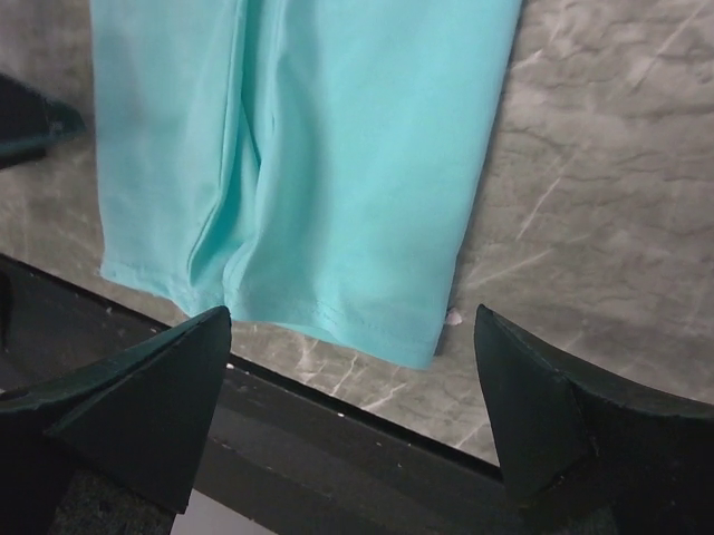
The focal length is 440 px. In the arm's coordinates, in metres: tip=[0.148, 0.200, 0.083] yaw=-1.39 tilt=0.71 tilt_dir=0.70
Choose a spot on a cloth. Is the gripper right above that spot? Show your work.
Cloth: at (291, 151)
Going straight down, the gripper lands at: (412, 267)
Offset right in the image ≈ -0.056 m
Offset up in the image ≈ 0.054 m
Image right, in the arm's axes = (cos(yaw), sin(yaw)) = (cos(-1.39), sin(-1.39)) = (0.180, -0.984)
Image up, in the arm's axes = (-sin(yaw), cos(yaw)) = (0.984, 0.180)
Move = offset right * image right + offset up * image up = -0.056 * (0.180, -0.984) + 0.054 * (0.984, 0.180) = (0.043, 0.065) m
New position = tip + move = (0.148, 0.200) + (0.043, 0.065) = (0.191, 0.265) m
Distance to move = sqrt(0.043^2 + 0.065^2) = 0.078 m
Lined up (within 0.02 m)? 0.078 >= 0.02, so no
